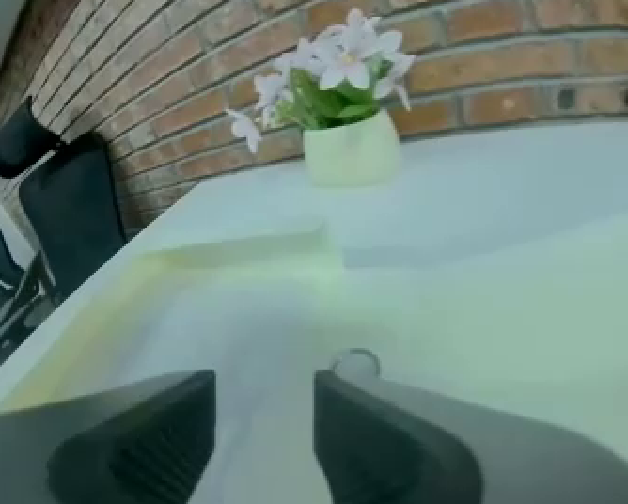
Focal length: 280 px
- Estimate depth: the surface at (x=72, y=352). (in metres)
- 0.196 m or so.
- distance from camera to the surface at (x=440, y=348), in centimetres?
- Somewhere near 16.6 cm.
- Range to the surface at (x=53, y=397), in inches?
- The camera is 6.7 in from the surface at (x=53, y=397).
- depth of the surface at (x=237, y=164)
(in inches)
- About 22.3 in from the camera.
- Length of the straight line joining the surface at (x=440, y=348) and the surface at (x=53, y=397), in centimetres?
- roughly 30.6 cm
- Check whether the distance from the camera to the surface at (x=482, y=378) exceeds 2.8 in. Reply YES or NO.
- YES
